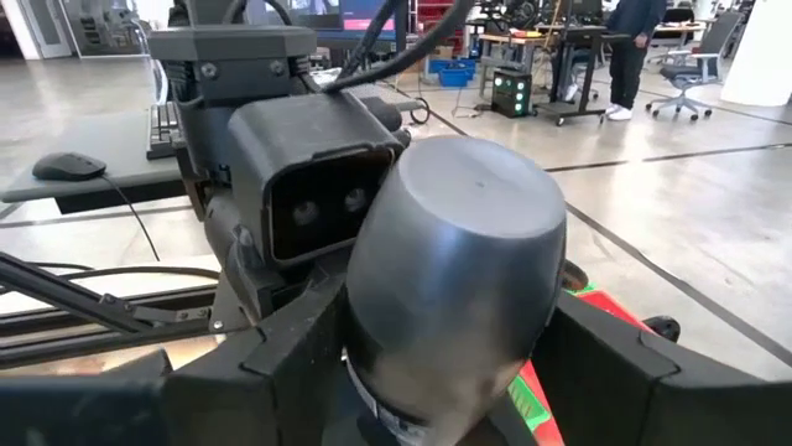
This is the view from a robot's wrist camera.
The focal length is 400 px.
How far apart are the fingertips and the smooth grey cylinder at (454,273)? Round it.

0.04 meters

